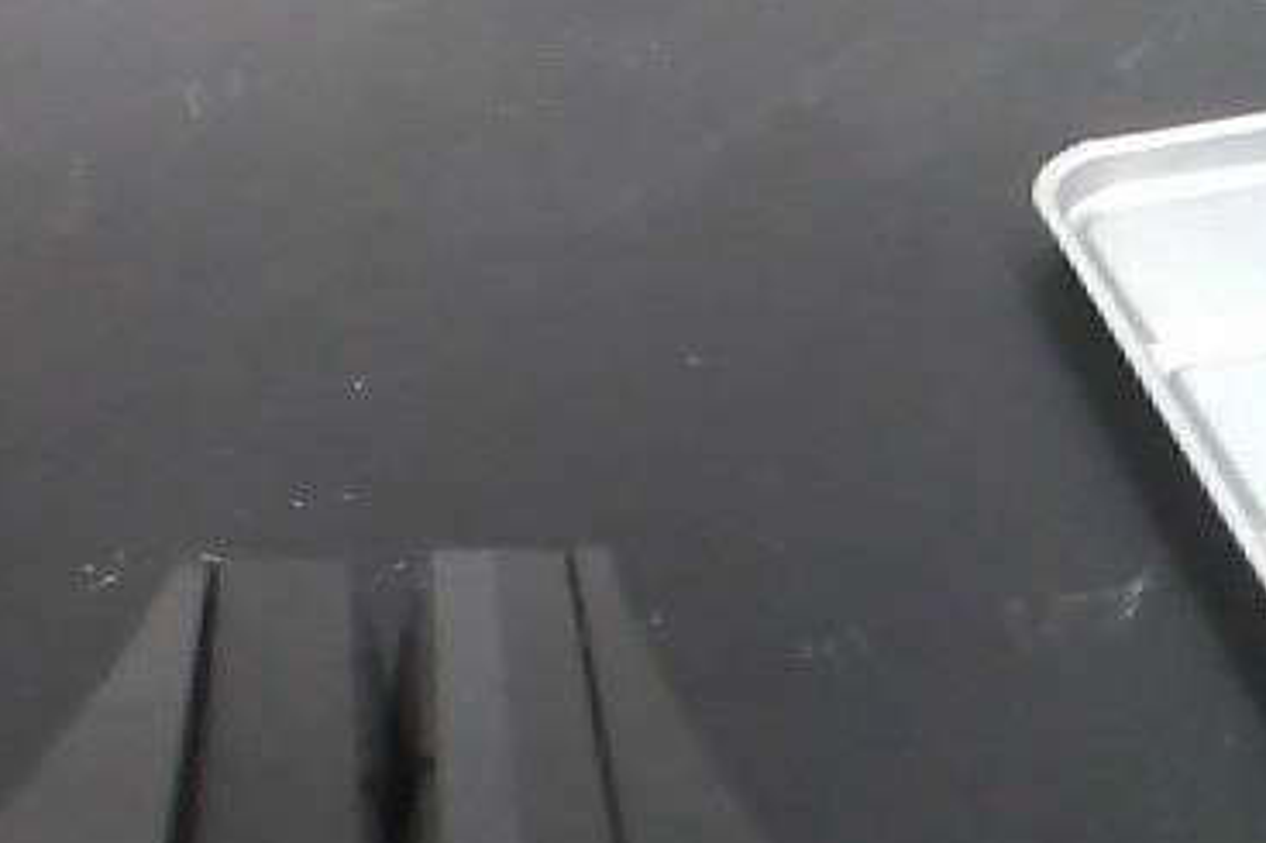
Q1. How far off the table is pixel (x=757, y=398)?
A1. Roughly 0.0 centimetres

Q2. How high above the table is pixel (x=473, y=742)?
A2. Roughly 14.6 centimetres

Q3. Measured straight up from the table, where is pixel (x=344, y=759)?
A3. Roughly 14.6 centimetres

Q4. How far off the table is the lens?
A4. Roughly 22.2 centimetres

